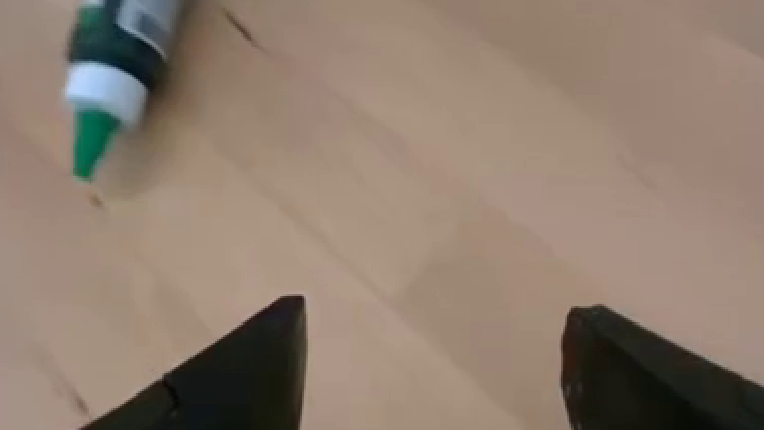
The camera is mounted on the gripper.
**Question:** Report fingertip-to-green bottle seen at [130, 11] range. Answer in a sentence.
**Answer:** The gap between the jaw tips and the green bottle seen at [130, 11] is about 19.1 centimeters.

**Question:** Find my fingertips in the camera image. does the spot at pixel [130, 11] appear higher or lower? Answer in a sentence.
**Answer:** In the camera image, the spot at pixel [130, 11] appears higher than the fingertips.

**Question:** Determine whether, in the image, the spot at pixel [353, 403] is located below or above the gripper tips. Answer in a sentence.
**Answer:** The spot at pixel [353, 403] appears below the gripper tips in the image.

